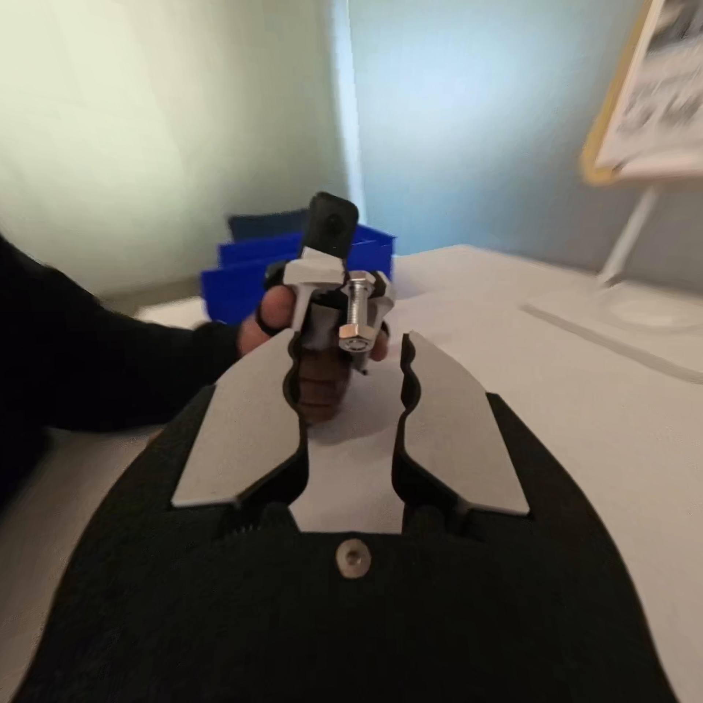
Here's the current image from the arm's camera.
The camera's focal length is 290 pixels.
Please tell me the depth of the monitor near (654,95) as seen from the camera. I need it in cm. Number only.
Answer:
33.2
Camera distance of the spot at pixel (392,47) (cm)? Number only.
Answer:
84.9
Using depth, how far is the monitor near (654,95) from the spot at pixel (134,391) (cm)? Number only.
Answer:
63.4
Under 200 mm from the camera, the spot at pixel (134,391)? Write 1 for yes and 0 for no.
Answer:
0
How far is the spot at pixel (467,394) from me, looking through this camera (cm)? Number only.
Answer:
8.7
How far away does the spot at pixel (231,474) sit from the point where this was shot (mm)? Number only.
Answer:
65
